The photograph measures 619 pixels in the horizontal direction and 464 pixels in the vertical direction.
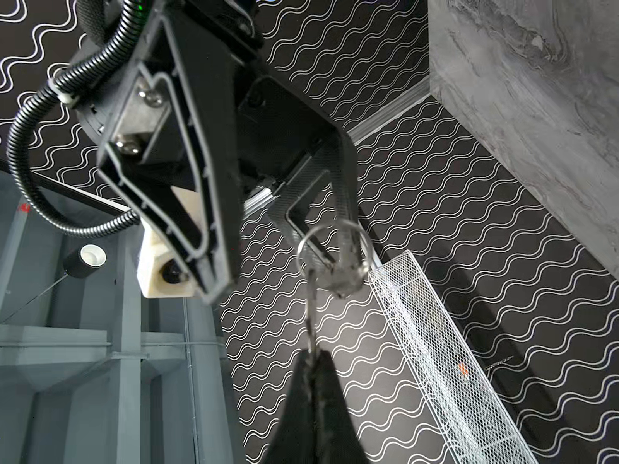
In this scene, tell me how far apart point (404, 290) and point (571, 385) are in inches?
13.77

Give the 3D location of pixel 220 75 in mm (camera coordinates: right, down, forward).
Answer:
(-30, -50, 87)

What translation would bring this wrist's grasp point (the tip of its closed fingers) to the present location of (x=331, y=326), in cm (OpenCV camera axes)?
(6.1, 20.1, 64.8)

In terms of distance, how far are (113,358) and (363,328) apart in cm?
210.1

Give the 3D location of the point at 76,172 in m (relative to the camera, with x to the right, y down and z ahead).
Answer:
(-0.555, -0.134, 0.630)

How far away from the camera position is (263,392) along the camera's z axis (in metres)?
0.78

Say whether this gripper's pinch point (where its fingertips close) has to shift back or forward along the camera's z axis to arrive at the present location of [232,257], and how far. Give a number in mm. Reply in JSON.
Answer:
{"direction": "back", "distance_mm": 23}

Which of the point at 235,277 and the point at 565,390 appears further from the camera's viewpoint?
the point at 565,390

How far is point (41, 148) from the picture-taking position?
1.840 ft

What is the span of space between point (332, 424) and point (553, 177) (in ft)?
2.14

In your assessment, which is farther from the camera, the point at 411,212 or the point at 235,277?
the point at 411,212

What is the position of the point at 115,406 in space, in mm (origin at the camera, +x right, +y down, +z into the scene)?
(-1293, 1090, 1850)

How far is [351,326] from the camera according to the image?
720mm

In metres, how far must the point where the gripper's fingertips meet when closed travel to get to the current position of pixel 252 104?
0.11

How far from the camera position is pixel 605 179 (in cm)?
38.9

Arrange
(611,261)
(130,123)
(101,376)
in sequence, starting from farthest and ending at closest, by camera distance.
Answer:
1. (101,376)
2. (611,261)
3. (130,123)

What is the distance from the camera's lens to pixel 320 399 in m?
0.07

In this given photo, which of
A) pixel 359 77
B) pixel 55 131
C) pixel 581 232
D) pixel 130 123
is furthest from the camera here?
pixel 359 77

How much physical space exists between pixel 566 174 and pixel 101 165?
659 millimetres

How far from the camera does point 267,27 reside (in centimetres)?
53.3

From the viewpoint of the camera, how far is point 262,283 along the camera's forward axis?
88.5cm

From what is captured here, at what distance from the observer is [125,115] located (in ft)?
0.32

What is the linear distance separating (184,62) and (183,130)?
0.02 meters

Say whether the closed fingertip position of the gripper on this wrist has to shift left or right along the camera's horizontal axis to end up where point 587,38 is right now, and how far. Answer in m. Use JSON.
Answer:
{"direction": "right", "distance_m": 0.355}

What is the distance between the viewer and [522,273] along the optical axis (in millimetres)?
584

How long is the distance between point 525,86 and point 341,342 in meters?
0.66

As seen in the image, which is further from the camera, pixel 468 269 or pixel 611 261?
pixel 468 269
